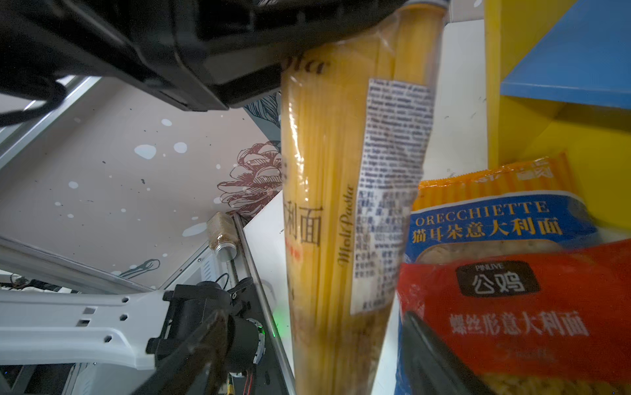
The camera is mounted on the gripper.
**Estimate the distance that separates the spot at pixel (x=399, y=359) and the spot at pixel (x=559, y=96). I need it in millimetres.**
255 mm

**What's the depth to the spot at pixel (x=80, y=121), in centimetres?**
38.3 cm

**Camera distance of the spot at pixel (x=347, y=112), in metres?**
0.075 m

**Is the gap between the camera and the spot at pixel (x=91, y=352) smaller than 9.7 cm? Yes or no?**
no

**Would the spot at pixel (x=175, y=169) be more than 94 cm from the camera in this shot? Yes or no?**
no

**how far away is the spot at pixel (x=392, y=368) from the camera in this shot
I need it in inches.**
9.5 in

